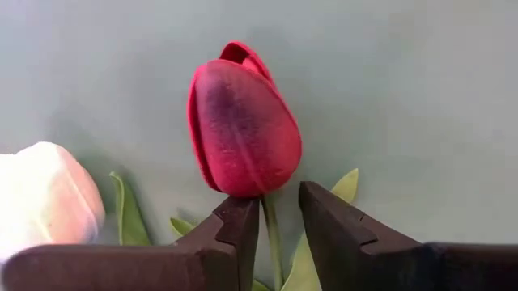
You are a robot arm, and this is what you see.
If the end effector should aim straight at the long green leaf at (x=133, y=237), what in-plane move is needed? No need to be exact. 6cm to the left, 2cm down
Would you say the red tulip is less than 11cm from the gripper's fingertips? yes
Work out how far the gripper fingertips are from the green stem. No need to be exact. 1cm
